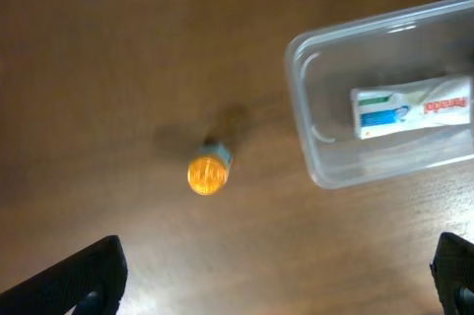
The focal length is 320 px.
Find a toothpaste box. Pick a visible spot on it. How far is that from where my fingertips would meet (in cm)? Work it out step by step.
Where the fingertips would meet: pixel (280, 251), depth ≈ 9.5 cm
Toothpaste box: pixel (425, 103), depth ≈ 32.6 cm
Ahead = object depth - fingertip depth = 32.6 - 9.5 = 23.1 cm
Right of the fingertips ≈ 14.5 cm
Down from the fingertips ≈ -6.9 cm
Total distance = sqrt(ahead^2 + right^2 + down^2) = sqrt(23.1^2 + 14.5^2 + (-6.9)^2) = 28.1 cm
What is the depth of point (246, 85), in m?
0.36
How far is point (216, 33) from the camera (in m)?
0.34
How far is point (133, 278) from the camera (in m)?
0.40
